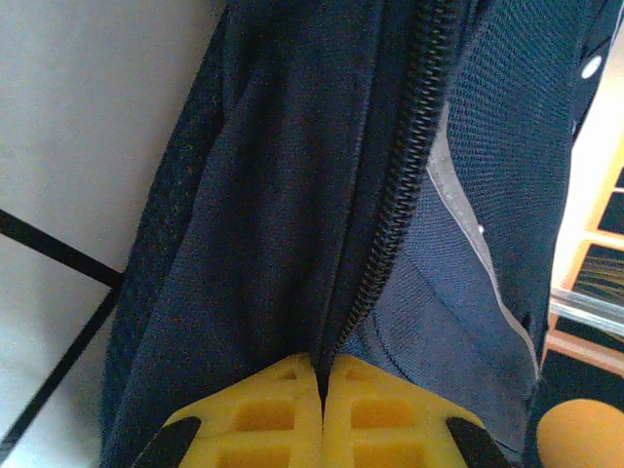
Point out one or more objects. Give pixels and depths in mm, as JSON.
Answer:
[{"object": "black zipper teeth", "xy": [390, 215], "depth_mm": 76}]

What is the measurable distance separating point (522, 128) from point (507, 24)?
0.05 m

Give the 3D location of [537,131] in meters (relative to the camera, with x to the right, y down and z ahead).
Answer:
(0.115, -0.053, 0.193)

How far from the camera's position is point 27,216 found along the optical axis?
3.00 inches

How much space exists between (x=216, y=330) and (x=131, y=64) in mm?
64

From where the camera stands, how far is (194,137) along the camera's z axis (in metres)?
0.09

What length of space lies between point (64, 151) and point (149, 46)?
3.0 cm

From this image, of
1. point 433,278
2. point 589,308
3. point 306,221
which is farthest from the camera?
point 589,308

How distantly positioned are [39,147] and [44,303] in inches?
1.32

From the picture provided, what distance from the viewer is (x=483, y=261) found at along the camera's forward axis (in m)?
0.17

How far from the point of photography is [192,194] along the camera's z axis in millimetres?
88

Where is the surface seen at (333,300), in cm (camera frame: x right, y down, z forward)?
(0.5, 1.4, 8.5)

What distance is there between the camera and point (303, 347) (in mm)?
98

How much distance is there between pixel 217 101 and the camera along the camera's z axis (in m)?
0.09

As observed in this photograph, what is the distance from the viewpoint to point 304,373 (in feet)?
0.26

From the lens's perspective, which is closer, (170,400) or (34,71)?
(34,71)

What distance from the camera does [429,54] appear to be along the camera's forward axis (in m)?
0.07

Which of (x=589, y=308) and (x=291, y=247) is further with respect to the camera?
(x=589, y=308)
